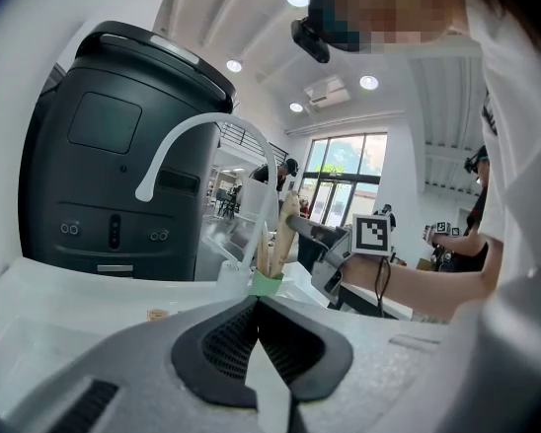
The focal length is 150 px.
[request] Give me the direct distance from the cup at (267, 283) to the spot at (151, 269).
a) 59.6 cm b) 103.4 cm c) 34.3 cm
[reply] c) 34.3 cm
[request] Looking at this photo, what's the depth of the cup at (267, 283)?
a) 13.3 cm b) 29.1 cm
[reply] b) 29.1 cm
[request] Not the pixel distance, the real one: how far is the spot at (327, 166) from the spot at (167, 128)?
a) 1400.2 cm b) 603.3 cm c) 919.1 cm d) 396.0 cm
[reply] b) 603.3 cm
[request] distance camera the spot at (151, 269)
a) 154.1 cm b) 16.1 cm c) 34.2 cm d) 72.6 cm
[reply] c) 34.2 cm
[request] Find the depth of the spot at (167, 128).
a) 29.6 cm b) 17.1 cm
[reply] a) 29.6 cm
[request] Where along the depth axis is the spot at (288, 146), counting from the camera?
a) 146.0 cm b) 69.0 cm c) 652.6 cm d) 308.7 cm
[reply] c) 652.6 cm
